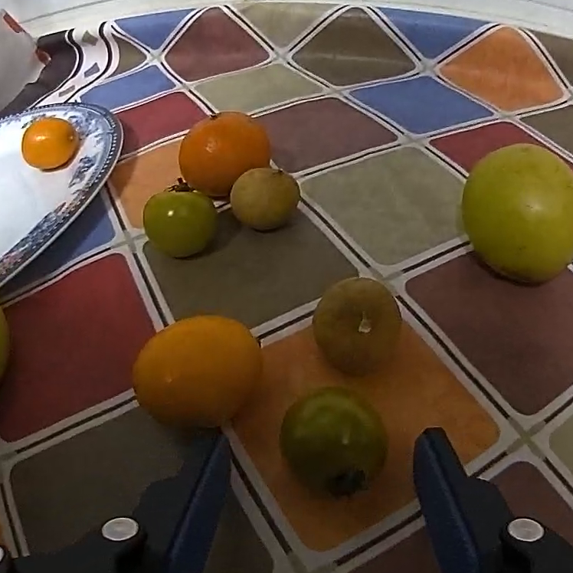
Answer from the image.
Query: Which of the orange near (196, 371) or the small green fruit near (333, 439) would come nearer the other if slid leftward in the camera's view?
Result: the small green fruit
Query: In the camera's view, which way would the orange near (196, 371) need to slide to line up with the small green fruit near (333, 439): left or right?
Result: right
